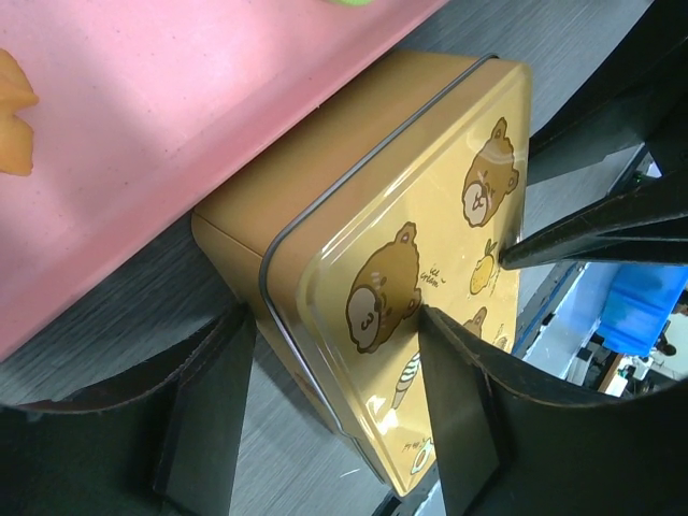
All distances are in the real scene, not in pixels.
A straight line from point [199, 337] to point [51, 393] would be 50 millimetres long.
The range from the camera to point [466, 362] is 92 millimetres.
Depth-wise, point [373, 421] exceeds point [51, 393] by 39 millimetres.
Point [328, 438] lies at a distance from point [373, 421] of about 102 millimetres.
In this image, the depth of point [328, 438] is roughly 246 millimetres.
